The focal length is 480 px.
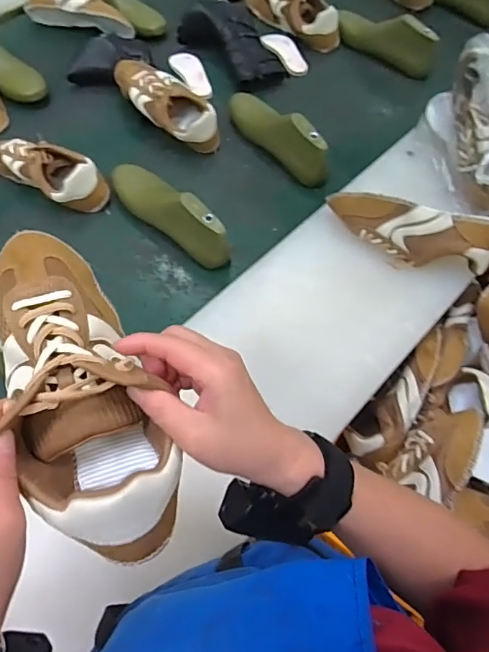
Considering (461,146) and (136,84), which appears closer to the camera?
(461,146)

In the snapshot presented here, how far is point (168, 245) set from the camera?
0.757 m

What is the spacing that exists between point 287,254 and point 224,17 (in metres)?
0.585

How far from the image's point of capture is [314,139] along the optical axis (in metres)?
0.788

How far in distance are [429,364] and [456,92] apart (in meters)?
0.418

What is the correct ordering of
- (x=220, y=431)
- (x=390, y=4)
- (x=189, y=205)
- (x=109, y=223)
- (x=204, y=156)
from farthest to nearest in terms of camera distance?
1. (x=390, y=4)
2. (x=204, y=156)
3. (x=109, y=223)
4. (x=189, y=205)
5. (x=220, y=431)

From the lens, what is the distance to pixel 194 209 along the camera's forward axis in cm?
68.7

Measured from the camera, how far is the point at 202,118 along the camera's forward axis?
806 mm

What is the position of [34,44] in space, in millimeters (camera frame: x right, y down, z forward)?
(-461, -619, 1011)

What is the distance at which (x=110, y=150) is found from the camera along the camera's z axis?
0.873m

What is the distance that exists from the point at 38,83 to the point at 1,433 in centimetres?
84.1

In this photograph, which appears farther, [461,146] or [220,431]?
[461,146]

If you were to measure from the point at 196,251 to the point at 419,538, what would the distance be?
0.493 m

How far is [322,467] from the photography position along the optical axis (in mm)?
312

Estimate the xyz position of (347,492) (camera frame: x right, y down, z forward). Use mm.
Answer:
(66, 107, 314)

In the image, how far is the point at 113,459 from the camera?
0.335 metres

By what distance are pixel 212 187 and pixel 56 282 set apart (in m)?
0.556

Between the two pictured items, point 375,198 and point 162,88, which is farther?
point 162,88

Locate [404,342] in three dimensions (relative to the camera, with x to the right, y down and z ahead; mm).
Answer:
(214, 22, 653)

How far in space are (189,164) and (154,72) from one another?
182 mm

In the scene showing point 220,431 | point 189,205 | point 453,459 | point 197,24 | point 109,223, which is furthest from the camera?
point 197,24

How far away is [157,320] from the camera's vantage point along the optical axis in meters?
0.718

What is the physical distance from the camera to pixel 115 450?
33.7cm
